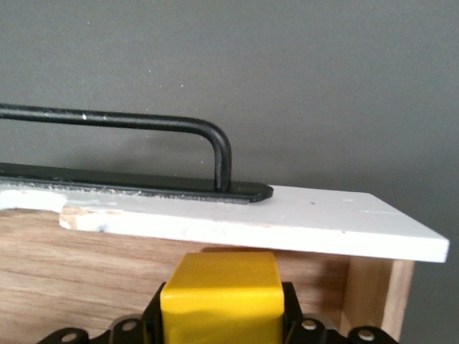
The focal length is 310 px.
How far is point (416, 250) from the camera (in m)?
0.111
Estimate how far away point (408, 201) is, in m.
0.297
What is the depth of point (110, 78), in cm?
27.5
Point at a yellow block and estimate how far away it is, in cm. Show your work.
Location: (221, 299)
Endpoints: (163, 318), (281, 318)
Span in pixels = 281 − 163 = 118 px
True span ≈ 4.5 cm
Depth = focal length × true span / span in pixels = 310 × 4.5 / 118 = 11.8 cm
